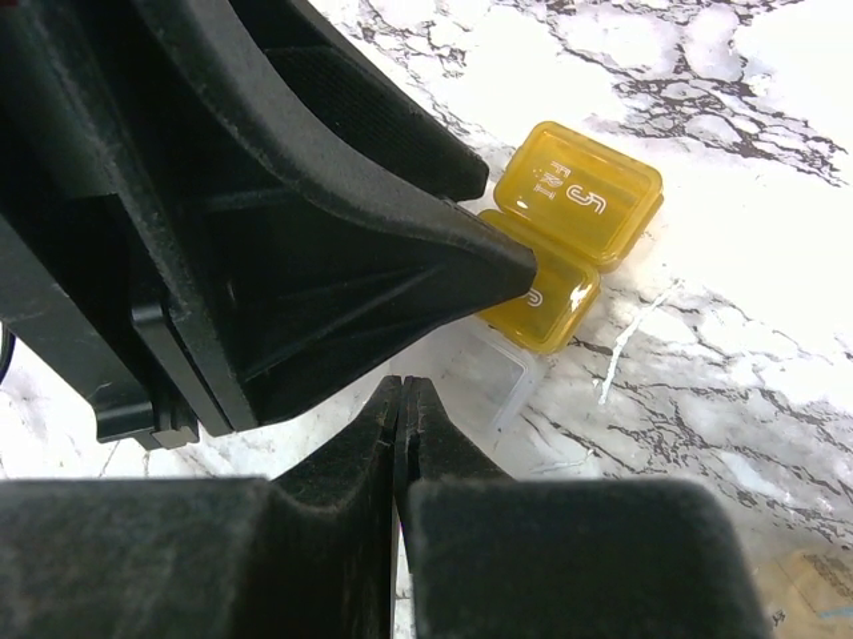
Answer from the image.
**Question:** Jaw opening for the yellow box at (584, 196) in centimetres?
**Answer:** 2.8

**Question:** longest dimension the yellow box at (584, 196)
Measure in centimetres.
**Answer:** 4.1

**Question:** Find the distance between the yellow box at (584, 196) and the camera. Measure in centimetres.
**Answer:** 14.1

